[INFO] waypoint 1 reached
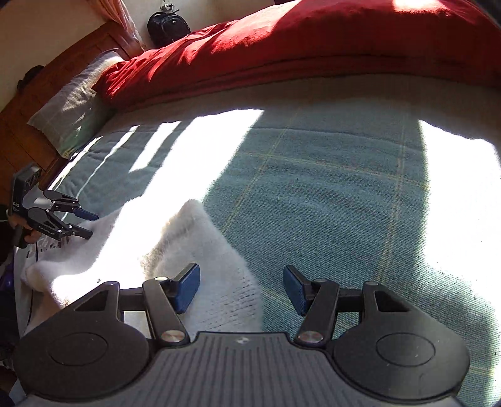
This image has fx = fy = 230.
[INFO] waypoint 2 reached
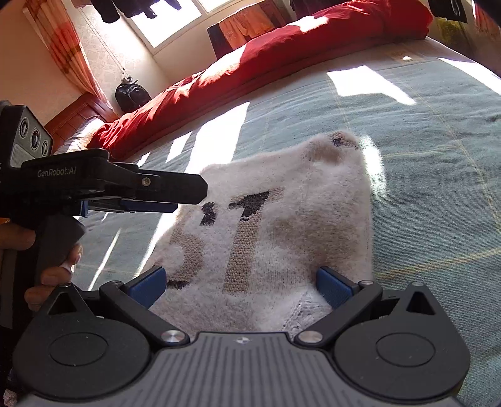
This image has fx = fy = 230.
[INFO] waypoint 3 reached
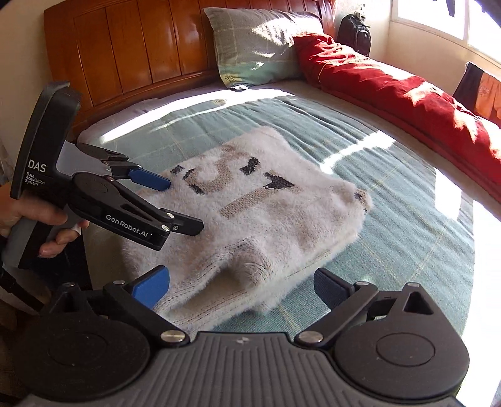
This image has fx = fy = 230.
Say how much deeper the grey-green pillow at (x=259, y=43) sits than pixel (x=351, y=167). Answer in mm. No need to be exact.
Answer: 329 mm
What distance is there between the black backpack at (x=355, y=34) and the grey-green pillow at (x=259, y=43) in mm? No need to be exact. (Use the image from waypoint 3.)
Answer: 962 mm
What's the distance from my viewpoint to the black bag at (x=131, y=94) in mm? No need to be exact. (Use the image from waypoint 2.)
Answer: 1671 mm
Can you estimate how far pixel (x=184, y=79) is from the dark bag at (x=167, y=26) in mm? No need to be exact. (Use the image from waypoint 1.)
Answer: 1269 mm
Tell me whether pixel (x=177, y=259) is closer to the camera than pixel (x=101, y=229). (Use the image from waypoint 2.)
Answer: yep
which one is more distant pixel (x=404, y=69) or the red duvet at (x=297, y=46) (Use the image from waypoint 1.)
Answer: the red duvet at (x=297, y=46)
